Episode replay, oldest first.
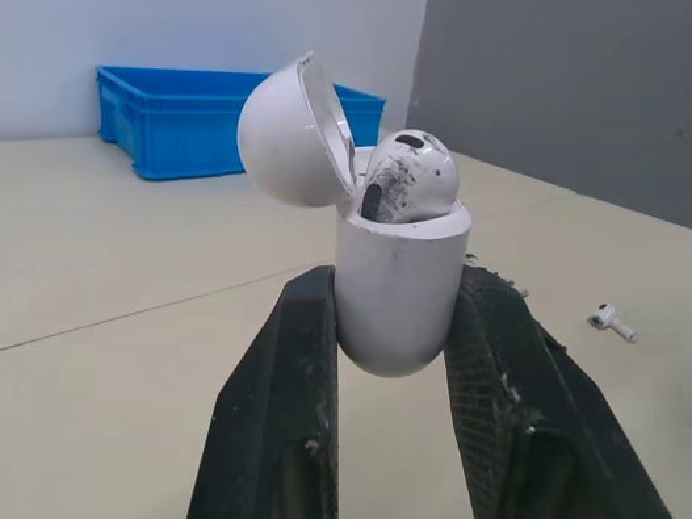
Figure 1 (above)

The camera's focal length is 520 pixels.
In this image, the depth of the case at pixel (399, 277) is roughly 7.3 centimeters.
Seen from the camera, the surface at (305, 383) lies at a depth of 6.3 centimeters.
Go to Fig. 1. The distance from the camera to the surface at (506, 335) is 6.9 centimeters.
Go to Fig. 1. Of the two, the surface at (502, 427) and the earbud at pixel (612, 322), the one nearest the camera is the surface at (502, 427).
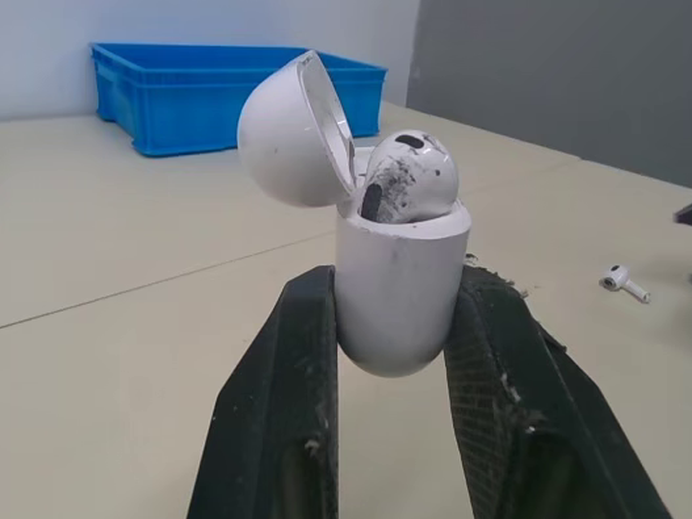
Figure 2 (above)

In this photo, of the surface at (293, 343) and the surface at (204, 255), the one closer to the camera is the surface at (293, 343).
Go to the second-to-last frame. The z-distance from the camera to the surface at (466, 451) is 7.5 centimeters.
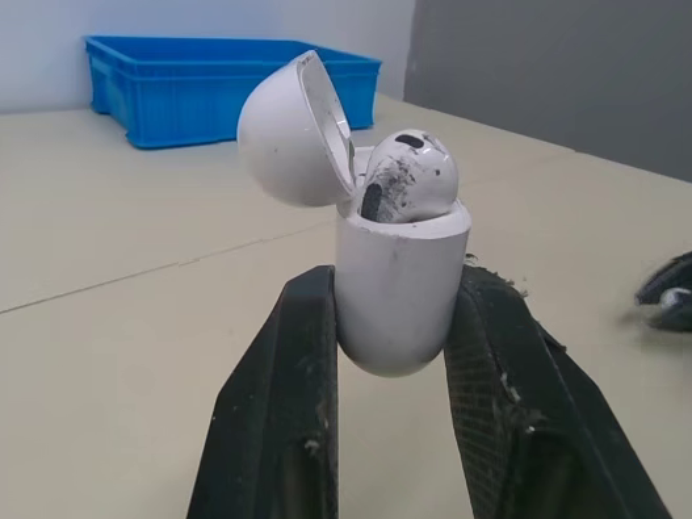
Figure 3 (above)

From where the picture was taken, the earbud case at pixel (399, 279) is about 7.3 centimeters away.
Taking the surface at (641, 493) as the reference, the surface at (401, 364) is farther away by 2.5 centimeters.
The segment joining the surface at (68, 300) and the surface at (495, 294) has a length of 24.7 centimeters.
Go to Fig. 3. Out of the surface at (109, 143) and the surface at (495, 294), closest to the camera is the surface at (495, 294).
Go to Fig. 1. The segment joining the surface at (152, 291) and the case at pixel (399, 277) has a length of 27.0 centimeters.
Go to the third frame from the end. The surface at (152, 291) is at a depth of 31.2 centimeters.
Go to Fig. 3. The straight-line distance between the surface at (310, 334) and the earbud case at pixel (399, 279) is 1.5 centimeters.
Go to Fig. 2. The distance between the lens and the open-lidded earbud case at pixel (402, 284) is 7.4 centimeters.
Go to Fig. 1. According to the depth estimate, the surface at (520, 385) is 6.2 centimeters from the camera.
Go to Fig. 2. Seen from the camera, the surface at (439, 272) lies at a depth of 7.5 centimeters.
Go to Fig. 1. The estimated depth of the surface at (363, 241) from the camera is 7.3 centimeters.
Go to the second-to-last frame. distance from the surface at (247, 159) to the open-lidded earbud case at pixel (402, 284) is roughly 2.9 centimeters
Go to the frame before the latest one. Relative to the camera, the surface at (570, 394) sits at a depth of 6.3 centimeters.
